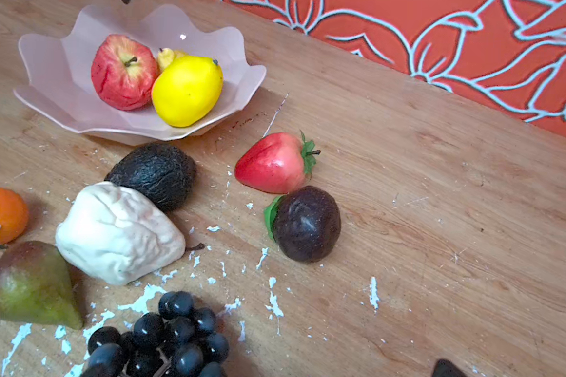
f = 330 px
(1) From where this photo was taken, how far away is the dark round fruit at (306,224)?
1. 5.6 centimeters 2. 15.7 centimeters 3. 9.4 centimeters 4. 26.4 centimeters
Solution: 4. 26.4 centimeters
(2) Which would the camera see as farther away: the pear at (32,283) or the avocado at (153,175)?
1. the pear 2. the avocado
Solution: 2. the avocado
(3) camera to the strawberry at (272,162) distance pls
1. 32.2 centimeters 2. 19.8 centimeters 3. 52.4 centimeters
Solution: 1. 32.2 centimeters
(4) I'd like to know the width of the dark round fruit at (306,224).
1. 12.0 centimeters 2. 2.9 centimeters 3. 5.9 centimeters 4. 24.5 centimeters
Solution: 3. 5.9 centimeters
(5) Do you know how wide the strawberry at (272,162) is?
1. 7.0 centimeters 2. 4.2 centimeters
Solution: 1. 7.0 centimeters
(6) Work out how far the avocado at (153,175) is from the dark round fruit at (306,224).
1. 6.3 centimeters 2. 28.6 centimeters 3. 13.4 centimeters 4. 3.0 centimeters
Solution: 3. 13.4 centimeters
